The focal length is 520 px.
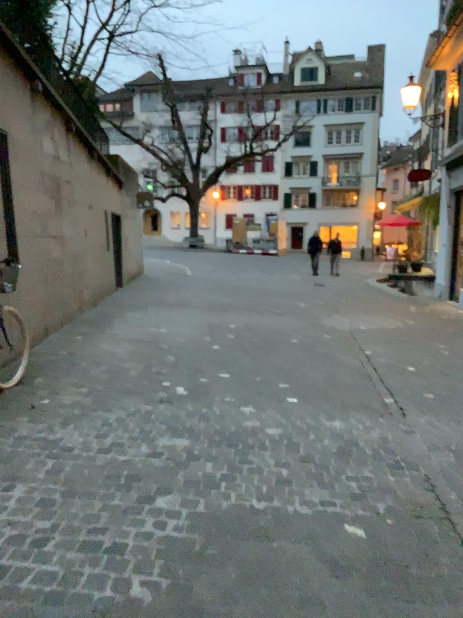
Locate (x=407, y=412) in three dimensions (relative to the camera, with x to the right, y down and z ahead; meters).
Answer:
(1.43, 0.89, 4.18)

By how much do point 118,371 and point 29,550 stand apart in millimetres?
2845

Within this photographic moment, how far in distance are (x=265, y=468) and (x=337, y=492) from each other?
46cm

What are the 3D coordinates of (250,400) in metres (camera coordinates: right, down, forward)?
(0.17, 0.83, 4.33)

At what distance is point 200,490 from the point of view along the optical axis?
9.05 feet

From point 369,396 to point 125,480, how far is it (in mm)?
2521

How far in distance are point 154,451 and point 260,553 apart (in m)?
1.16

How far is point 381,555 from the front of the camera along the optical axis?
225cm

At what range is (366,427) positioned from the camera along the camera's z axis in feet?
12.6

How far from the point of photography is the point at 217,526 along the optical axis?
95.3 inches

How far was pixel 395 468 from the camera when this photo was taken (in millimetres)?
3141

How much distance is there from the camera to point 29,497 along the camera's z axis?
8.55 feet

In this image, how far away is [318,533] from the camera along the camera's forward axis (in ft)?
7.86

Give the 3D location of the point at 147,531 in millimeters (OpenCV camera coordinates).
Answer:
(-381, 1043, 2352)

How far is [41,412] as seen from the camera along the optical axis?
3.81 m

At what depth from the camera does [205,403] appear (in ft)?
13.8
